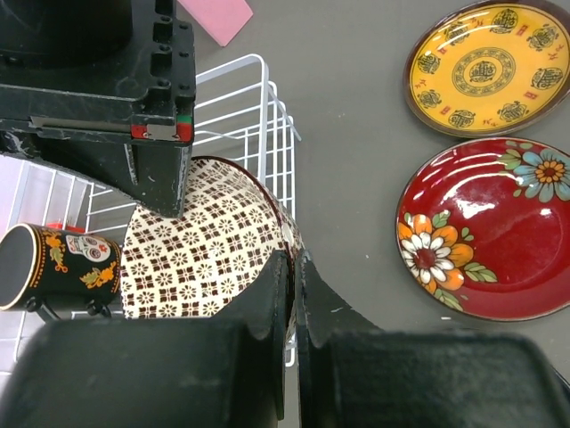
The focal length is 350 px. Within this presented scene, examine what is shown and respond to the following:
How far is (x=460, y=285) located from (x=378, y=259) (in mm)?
78

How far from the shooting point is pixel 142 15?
0.130 m

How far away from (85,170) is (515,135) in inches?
13.46

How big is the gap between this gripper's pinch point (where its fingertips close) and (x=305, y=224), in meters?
0.243

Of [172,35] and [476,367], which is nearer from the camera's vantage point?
[476,367]

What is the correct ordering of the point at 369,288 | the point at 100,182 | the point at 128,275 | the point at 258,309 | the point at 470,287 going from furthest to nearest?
the point at 369,288
the point at 470,287
the point at 128,275
the point at 100,182
the point at 258,309

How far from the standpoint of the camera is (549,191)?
0.287 meters

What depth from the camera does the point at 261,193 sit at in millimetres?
167

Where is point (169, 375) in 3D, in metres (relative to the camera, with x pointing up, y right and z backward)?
(-0.014, -0.011, -0.031)

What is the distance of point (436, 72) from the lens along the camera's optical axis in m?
0.365

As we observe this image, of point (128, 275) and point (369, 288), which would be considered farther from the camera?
point (369, 288)

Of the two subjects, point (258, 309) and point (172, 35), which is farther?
point (172, 35)

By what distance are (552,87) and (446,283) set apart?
19.9 cm

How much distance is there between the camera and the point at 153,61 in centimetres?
12.3

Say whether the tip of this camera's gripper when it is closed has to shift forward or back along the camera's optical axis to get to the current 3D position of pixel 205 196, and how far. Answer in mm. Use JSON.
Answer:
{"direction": "forward", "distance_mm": 48}

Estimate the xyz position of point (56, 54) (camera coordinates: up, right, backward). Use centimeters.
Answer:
(4.7, -6.9, -10.1)

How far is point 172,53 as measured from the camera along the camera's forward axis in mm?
126

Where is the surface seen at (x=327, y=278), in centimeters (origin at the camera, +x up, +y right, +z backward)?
(-6.7, 3.9, -36.3)

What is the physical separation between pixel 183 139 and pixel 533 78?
0.343m

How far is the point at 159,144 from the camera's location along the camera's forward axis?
126 mm

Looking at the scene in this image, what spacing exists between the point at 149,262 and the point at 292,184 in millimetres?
230

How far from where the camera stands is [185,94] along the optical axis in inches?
4.82

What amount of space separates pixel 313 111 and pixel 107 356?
42.3cm

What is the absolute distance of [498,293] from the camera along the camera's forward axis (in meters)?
0.283

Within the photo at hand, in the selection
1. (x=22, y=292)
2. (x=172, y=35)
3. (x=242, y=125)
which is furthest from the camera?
(x=242, y=125)

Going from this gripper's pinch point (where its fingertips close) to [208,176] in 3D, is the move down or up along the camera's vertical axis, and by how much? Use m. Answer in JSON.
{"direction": "up", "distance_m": 0.040}

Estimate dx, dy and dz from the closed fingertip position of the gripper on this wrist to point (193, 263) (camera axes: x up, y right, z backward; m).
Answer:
(-0.010, -0.058, -0.058)
